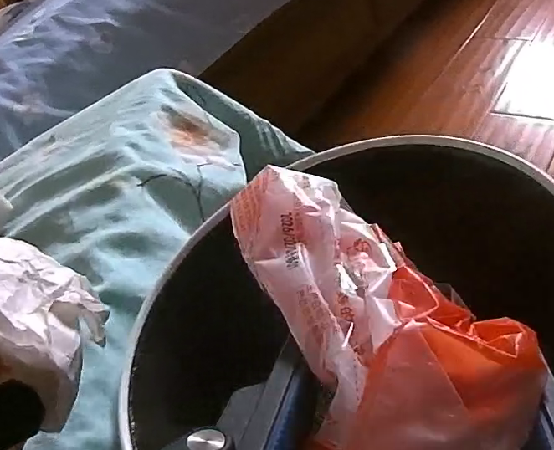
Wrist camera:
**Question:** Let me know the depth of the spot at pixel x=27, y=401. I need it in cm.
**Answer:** 14.1

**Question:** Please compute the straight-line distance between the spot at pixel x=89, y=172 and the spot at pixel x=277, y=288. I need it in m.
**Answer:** 0.255

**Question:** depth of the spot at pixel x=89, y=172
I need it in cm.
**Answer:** 33.2

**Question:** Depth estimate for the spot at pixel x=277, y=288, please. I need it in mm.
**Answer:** 116

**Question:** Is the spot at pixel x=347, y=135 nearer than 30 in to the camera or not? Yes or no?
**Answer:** no

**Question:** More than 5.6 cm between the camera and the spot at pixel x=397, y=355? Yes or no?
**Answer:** yes

